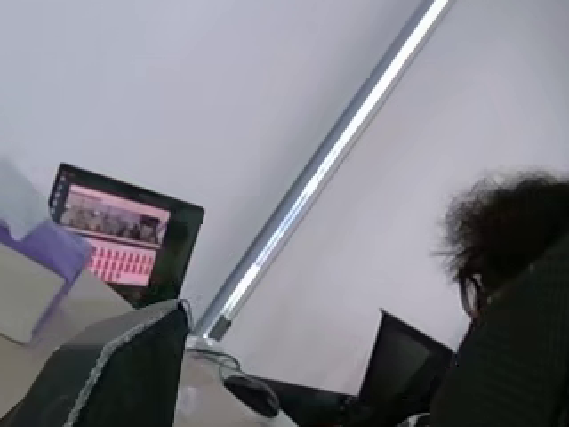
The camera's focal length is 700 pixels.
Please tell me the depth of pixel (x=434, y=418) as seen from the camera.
around 108 millimeters

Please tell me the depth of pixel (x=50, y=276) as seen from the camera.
around 550 millimeters

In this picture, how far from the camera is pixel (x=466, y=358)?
around 108 millimeters

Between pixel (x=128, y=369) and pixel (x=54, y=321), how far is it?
around 591 millimeters

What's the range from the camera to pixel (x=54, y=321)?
around 638 millimeters

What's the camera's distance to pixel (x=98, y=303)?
around 735 millimeters

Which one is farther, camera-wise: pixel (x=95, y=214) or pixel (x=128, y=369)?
pixel (x=95, y=214)

